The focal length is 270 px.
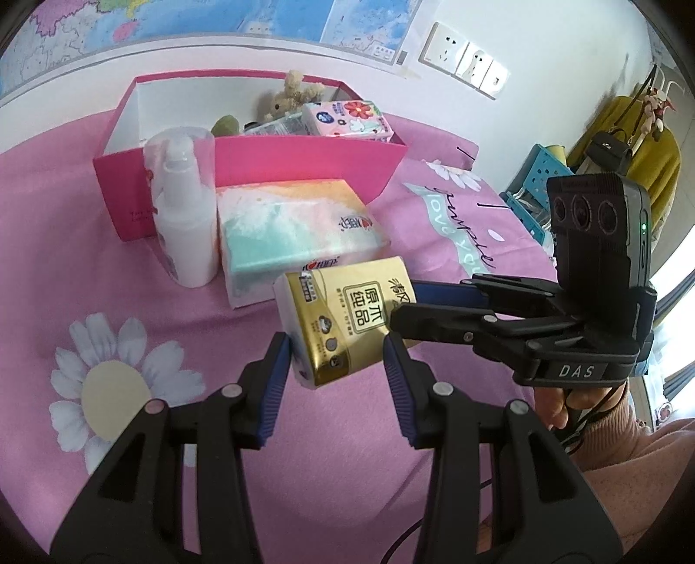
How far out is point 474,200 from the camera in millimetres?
412

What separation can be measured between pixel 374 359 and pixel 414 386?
0.140ft

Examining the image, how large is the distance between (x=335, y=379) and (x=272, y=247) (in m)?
0.093

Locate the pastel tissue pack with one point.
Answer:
(296, 234)

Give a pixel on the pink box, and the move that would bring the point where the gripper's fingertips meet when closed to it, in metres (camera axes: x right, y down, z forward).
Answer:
[304, 161], offset (-0.027, -0.128, 0.080)

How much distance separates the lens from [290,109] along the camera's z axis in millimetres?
268

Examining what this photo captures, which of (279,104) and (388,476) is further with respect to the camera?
(279,104)

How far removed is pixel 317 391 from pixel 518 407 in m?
0.138

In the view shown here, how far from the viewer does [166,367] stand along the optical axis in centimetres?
14.7

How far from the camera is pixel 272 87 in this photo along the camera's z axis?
0.281m

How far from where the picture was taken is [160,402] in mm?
64

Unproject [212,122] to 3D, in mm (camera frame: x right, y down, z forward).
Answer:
(-165, -198, 285)

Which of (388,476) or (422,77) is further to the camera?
(422,77)

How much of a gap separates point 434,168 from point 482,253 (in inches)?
8.09

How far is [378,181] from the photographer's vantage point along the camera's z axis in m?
0.276

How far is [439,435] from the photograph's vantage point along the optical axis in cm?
6.3

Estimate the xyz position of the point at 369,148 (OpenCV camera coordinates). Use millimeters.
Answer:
(29, -114, 227)

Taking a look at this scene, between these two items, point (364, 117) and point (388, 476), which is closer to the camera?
point (388, 476)

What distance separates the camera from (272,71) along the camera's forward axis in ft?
0.856

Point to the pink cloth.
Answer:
(65,260)
